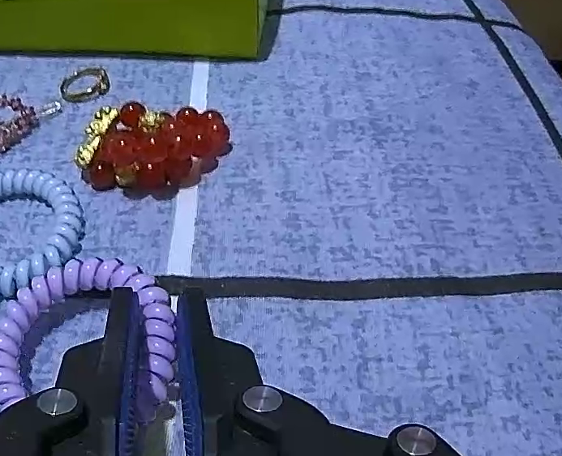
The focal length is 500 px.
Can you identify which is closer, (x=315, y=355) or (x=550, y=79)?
(x=315, y=355)

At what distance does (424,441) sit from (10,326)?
108 mm

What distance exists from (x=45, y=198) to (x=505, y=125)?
186 mm

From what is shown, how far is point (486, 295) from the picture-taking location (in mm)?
146

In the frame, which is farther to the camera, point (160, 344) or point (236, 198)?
point (236, 198)

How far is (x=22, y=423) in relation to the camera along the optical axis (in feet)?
0.210

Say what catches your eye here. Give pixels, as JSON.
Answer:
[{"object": "light blue spiral tie", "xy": [6, 230]}, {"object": "purple spiral hair tie", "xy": [26, 324]}, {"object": "red bead bracelet", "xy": [160, 144]}, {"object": "gold ring", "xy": [85, 83]}]

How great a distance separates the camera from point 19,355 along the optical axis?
0.389ft

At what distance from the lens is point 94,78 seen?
20.4 cm

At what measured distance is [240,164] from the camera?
0.174 m

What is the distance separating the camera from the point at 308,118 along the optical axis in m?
0.191

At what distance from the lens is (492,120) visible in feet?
0.651

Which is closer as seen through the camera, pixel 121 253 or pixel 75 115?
pixel 121 253

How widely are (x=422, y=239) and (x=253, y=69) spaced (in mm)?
106

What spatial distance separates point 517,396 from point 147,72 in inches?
7.53

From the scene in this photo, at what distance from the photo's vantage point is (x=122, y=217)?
156 millimetres

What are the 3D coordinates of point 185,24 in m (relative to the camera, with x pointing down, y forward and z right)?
(-0.088, 0.201, -0.039)

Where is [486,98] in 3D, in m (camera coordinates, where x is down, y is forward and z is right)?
(-0.054, 0.207, 0.096)
